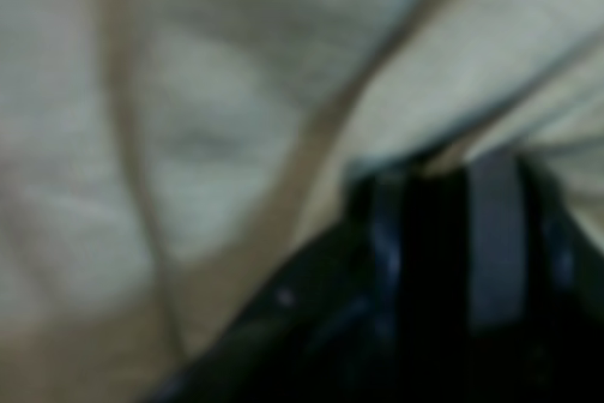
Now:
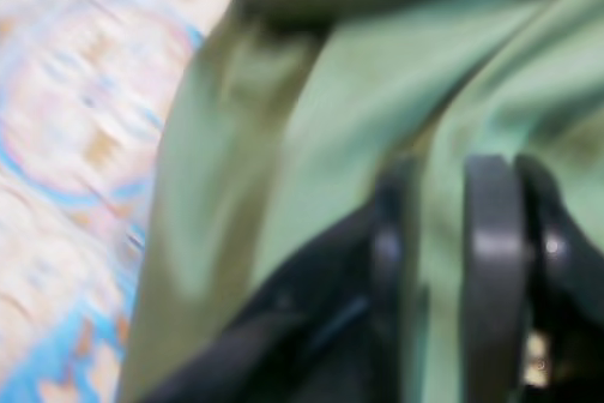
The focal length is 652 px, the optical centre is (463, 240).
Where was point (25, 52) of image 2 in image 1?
out of view
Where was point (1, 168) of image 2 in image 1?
out of view
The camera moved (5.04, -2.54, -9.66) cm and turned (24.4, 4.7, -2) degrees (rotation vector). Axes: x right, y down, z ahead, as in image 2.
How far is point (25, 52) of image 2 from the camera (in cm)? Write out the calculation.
Match in image 1: out of view, so can't triangulate
Estimated depth ≈ 25.1 cm
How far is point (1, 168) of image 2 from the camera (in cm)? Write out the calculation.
Match in image 1: out of view, so can't triangulate
Estimated depth ≈ 23.8 cm
